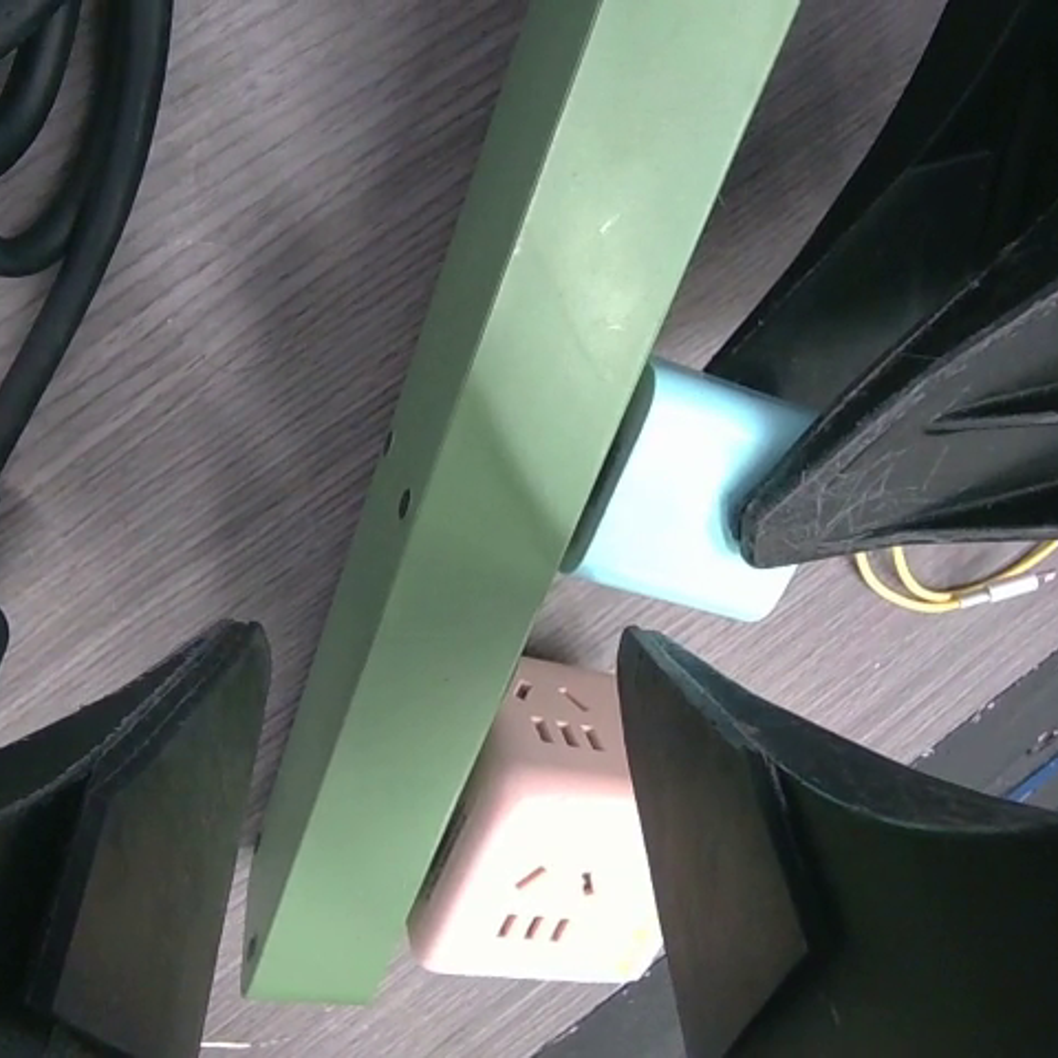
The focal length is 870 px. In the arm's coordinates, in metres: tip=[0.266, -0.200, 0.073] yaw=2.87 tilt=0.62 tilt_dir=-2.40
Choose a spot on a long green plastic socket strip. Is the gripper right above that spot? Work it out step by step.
Long green plastic socket strip: pixel (629, 98)
Going straight down, the gripper lands at: (438, 639)
Gap right in the image ≈ 0.024 m
Gap up in the image ≈ 0.085 m
Image right, in the arm's axes = (cos(yaw), sin(yaw)) = (cos(2.87), sin(2.87)) = (-0.963, 0.268)
Image up, in the arm's axes = (-sin(yaw), cos(yaw)) = (-0.268, -0.963)
Move = gap right × image right + gap up × image up = 0.024 × (-0.963, 0.268) + 0.085 × (-0.268, -0.963) = (-0.046, -0.075) m
Goal = tip + move = (0.266, -0.200) + (-0.046, -0.075) = (0.220, -0.275) m
Length of the move = √((-0.046)² + (-0.075)²) = 0.088 m
Lined up (within 0.02 m)? 0.088 ≥ 0.02, so no
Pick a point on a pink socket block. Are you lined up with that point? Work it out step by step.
Pink socket block: pixel (536, 891)
Going straight down, the gripper lands at: (438, 639)
Gap right in the image ≈ 0.022 m
Gap up in the image ≈ -0.063 m
Image right, in the arm's axes = (cos(yaw), sin(yaw)) = (cos(2.87), sin(2.87)) = (-0.963, 0.268)
Image up, in the arm's axes = (-sin(yaw), cos(yaw)) = (-0.268, -0.963)
Move = gap right × image right + gap up × image up = 0.022 × (-0.963, 0.268) + (-0.063) × (-0.268, -0.963) = (-0.004, 0.067) m
Goal = tip + move = (0.266, -0.200) + (-0.004, 0.067) = (0.262, -0.133) m
Length of the move = √((-0.004)² + 0.067²) = 0.067 m
Lined up (within 0.02 m)? 0.067 ≥ 0.02, so no
